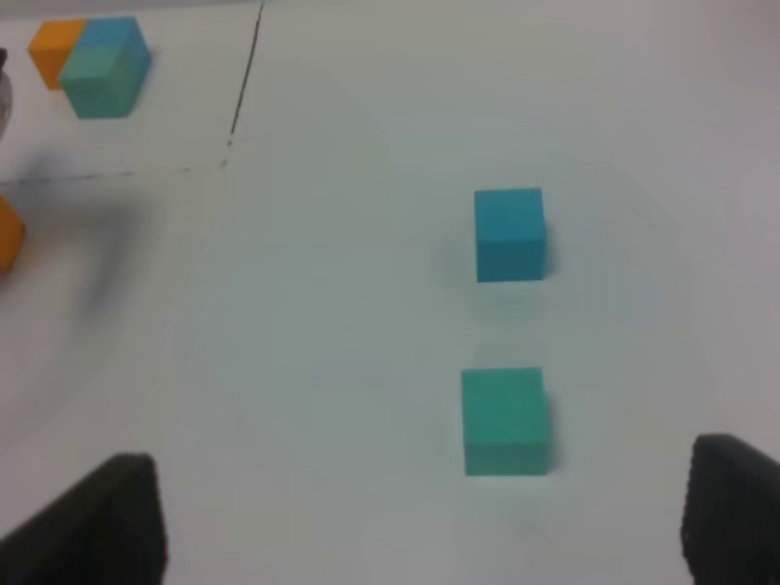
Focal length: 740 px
### Lateral shift needed to align the end effector with the blue block at (508, 233)?
It comes to 6.5 cm to the right.

### How far should the end effector advance along its axis to be level with the blue block at (508, 233)?
26.0 cm or so.

